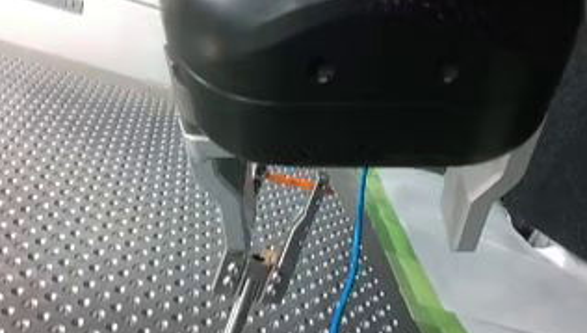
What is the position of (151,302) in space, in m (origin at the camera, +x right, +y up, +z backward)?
(-0.098, -0.093, -0.385)

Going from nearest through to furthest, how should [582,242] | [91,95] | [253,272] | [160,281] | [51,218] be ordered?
[253,272] → [160,281] → [51,218] → [91,95] → [582,242]

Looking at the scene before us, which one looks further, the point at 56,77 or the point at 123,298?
the point at 56,77

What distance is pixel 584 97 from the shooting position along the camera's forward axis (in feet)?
2.680

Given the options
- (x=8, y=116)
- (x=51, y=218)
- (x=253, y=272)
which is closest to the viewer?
(x=253, y=272)

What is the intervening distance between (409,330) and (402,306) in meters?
0.034

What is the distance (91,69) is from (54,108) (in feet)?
0.620

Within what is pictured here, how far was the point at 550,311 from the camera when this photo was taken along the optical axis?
1.966 feet

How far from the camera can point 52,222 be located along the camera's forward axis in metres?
0.436

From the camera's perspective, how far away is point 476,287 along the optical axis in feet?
1.921

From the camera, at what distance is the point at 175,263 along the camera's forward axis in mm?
437

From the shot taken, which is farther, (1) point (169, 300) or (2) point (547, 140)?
(2) point (547, 140)

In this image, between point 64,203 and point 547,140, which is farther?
point 547,140

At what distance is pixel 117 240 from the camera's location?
0.441m

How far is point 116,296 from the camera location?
0.379m

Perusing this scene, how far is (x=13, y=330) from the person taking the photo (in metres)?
0.325

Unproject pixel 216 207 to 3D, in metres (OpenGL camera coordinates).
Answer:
(-0.075, -0.040, -0.547)

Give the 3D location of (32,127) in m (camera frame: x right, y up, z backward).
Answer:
(-0.260, 0.038, -0.576)

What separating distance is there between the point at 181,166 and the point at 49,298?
265 millimetres

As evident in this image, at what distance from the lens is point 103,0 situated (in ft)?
4.040

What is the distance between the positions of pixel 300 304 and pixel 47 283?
7.21 inches

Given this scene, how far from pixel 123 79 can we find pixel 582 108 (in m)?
0.660

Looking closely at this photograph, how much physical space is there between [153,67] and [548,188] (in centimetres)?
85.7
